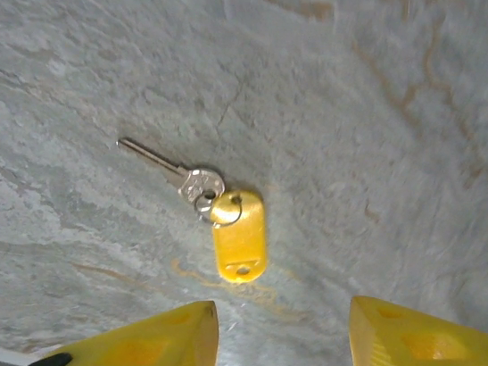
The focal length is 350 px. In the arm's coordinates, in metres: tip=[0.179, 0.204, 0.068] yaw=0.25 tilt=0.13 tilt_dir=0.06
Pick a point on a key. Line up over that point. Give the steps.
Key: at (163, 161)
Where the gripper would land: (265, 212)
Gap right in the image ≈ -0.036 m
Gap up in the image ≈ 0.025 m
Image right, in the arm's axes = (cos(yaw), sin(yaw)) = (cos(0.25), sin(0.25)) = (0.969, 0.247)
Image up, in the arm's axes = (-sin(yaw), cos(yaw)) = (-0.247, 0.969)
Move = gap right × image right + gap up × image up = -0.036 × (0.969, 0.247) + 0.025 × (-0.247, 0.969) = (-0.041, 0.015) m
New position = tip + move = (0.179, 0.204) + (-0.041, 0.015) = (0.138, 0.219) m
Distance to move = √((-0.041)² + 0.015²) = 0.044 m
Lined up to begin with (within 0.02 m)? 0.044 ≥ 0.02, so no
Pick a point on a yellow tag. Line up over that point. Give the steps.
Yellow tag: at (238, 237)
Where the gripper would land: (265, 212)
Gap right in the image ≈ -0.011 m
Gap up in the image ≈ -0.012 m
Image right, in the arm's axes = (cos(yaw), sin(yaw)) = (cos(0.25), sin(0.25)) = (0.969, 0.247)
Image up, in the arm's axes = (-sin(yaw), cos(yaw)) = (-0.247, 0.969)
Move = gap right × image right + gap up × image up = -0.011 × (0.969, 0.247) + (-0.012) × (-0.247, 0.969) = (-0.008, -0.014) m
New position = tip + move = (0.179, 0.204) + (-0.008, -0.014) = (0.171, 0.190) m
Distance to move = √((-0.008)² + (-0.014)²) = 0.016 m
Lined up to begin with (within 0.02 m)? 0.016 < 0.02, so yes
